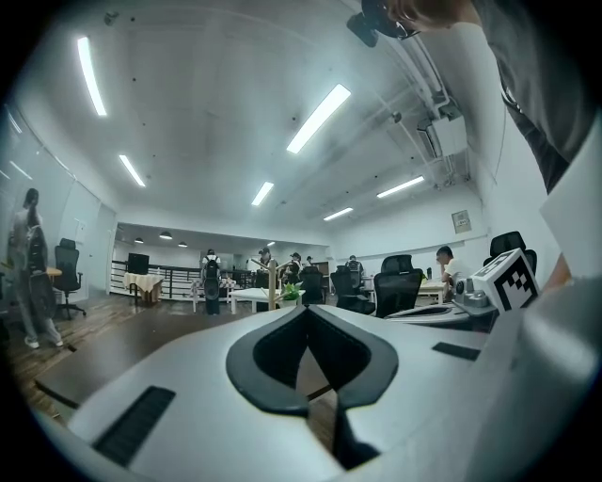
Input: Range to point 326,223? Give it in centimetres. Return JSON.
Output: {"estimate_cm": 638}
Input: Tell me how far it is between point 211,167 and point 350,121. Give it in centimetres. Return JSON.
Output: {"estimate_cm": 349}
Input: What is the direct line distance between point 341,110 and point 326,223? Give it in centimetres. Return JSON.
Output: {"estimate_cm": 474}
